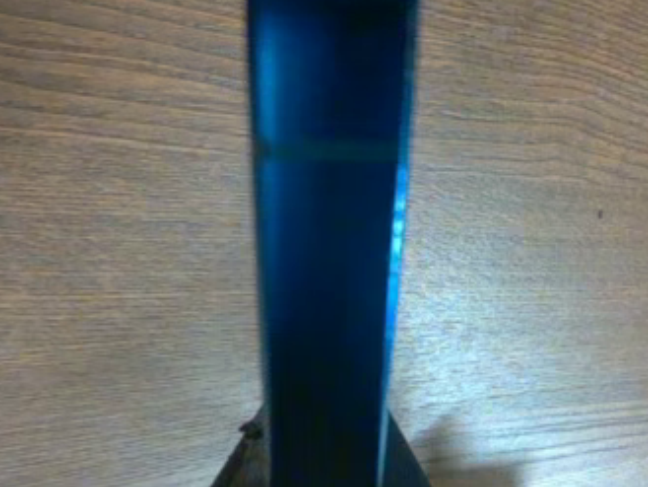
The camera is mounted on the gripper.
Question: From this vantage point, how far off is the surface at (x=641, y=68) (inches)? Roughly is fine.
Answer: About 11 in

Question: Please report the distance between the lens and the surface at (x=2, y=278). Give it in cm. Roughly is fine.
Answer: About 20 cm

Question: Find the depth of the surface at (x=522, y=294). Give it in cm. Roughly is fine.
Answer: About 31 cm

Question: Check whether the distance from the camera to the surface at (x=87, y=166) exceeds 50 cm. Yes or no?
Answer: No

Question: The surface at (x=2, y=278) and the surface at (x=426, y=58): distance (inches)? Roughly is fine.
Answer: About 6 in

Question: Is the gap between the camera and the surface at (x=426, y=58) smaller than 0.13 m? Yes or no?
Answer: No

